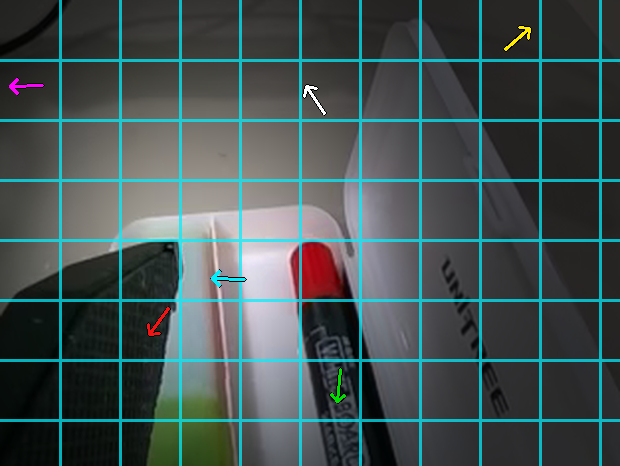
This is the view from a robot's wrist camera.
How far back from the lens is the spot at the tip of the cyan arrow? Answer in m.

Around 0.302m.

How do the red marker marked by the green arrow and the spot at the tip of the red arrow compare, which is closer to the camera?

The spot at the tip of the red arrow.

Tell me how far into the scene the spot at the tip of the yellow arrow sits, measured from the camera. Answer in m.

Around 0.462m.

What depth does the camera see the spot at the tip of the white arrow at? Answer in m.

Around 0.406m.

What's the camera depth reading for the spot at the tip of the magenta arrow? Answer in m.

Around 0.399m.

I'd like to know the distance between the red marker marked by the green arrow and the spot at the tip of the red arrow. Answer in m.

Around 0.166m.

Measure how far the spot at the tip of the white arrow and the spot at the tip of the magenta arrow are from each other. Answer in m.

Around 0.146m.

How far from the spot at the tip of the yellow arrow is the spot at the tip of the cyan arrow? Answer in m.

Around 0.273m.

